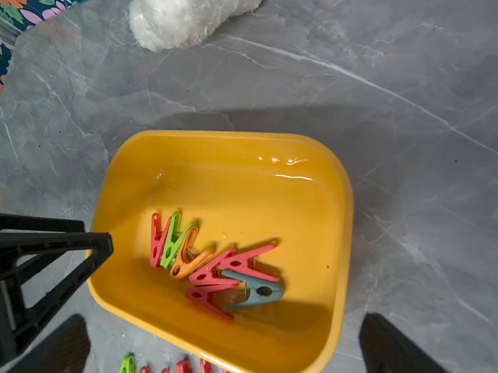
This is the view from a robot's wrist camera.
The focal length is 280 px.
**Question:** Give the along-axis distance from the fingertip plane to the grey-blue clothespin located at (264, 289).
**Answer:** 12.0 centimeters.

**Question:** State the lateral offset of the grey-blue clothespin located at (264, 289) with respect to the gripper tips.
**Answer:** 4.4 centimeters to the right.

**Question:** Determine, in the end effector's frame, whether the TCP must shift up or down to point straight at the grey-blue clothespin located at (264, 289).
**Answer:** Down.

